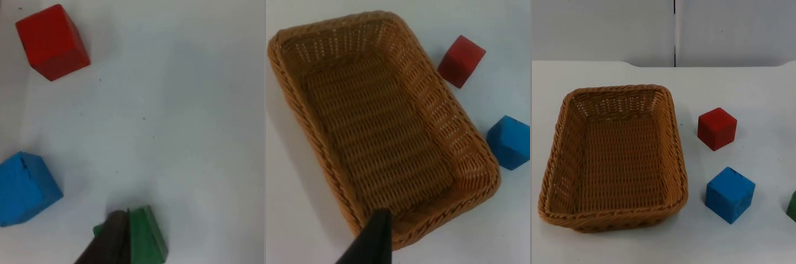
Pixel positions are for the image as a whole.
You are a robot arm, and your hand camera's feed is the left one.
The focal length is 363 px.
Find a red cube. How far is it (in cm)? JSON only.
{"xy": [52, 40], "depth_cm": 34.4}
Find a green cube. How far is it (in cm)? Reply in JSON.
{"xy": [145, 238], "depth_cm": 30.4}
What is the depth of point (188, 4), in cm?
38.3
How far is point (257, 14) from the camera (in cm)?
37.2
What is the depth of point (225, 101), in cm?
36.3
